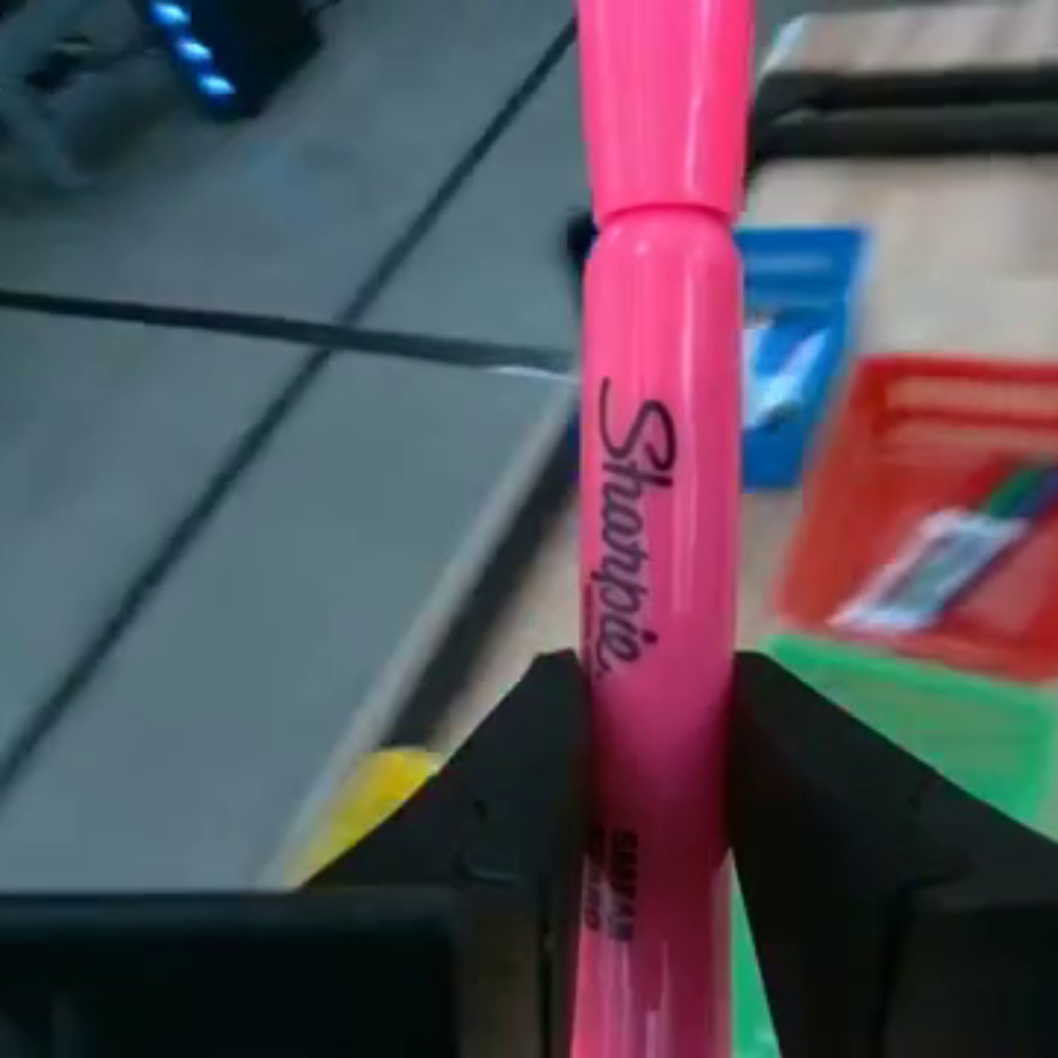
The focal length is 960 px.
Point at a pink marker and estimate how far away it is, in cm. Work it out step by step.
Position in the image: (662, 45)
Opposite edges: (583, 528), (736, 529)
Size in pixels = √((736 - 583)² + (529 - 528)²) = 153 px
Actual size ≈ 1.5 cm
Distance = focal length × actual size / size in pixels = 960 × 1.5 / 153 = 9.4 cm
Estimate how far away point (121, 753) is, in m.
1.708
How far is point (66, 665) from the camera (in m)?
1.905
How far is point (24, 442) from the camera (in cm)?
249.9
